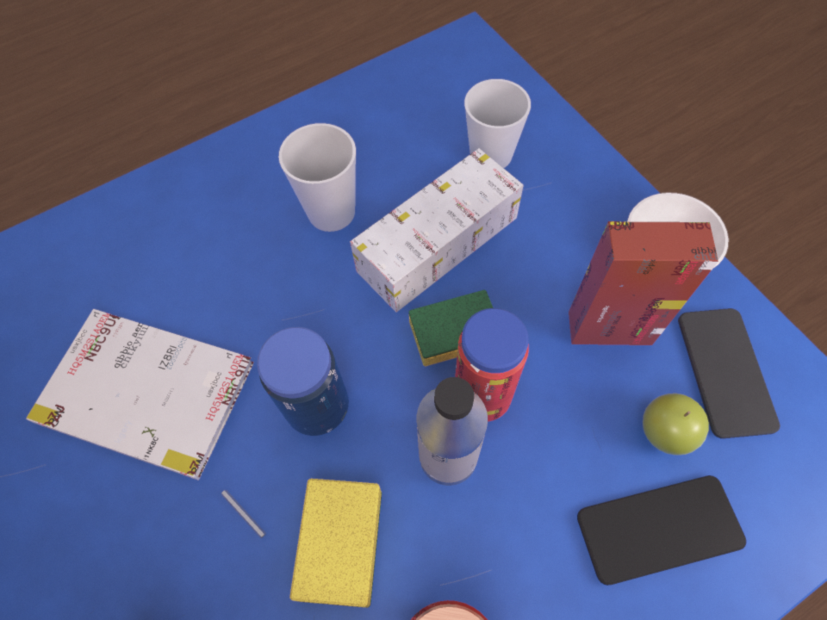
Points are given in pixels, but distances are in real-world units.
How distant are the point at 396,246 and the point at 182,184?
0.32m

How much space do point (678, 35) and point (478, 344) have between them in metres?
1.76

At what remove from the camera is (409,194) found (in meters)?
0.79

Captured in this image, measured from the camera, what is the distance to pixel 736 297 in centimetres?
71.4

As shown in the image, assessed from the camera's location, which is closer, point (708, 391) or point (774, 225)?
point (708, 391)

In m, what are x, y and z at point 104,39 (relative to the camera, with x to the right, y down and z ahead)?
(-0.955, -0.837, 1.944)

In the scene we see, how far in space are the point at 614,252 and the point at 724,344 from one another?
0.24 m

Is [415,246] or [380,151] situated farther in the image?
[380,151]

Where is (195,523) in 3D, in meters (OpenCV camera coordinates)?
(-0.215, 0.210, 0.618)

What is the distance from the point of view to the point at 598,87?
180.2 centimetres

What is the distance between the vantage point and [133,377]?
674mm

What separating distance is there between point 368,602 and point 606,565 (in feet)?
0.73

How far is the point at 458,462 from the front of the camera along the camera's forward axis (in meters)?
0.54

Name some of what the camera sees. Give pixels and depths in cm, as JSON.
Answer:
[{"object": "jar", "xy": [493, 357], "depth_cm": 52.5}, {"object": "cup", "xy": [497, 111], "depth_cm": 78.7}]

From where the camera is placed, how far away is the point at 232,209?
786 mm

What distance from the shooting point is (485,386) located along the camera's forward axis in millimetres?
556

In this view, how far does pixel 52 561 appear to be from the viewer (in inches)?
23.85

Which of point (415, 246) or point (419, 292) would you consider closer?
point (415, 246)
